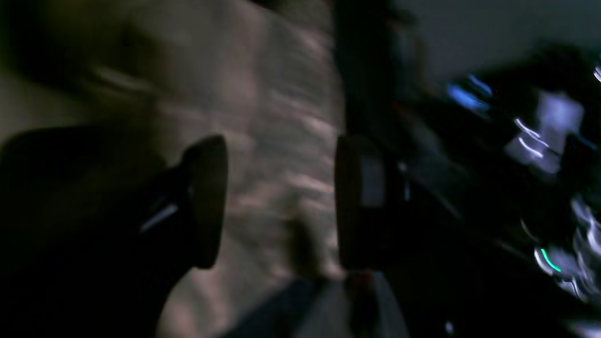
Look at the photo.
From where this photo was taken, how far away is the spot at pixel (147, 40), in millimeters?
160 millimeters

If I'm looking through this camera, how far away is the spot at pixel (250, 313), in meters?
0.193 meters

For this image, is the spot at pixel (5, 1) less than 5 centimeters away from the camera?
nope

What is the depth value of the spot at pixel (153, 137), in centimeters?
15.6 centimeters

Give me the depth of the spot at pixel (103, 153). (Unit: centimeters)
13.4 centimeters

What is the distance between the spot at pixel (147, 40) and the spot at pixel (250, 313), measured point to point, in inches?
6.7 inches

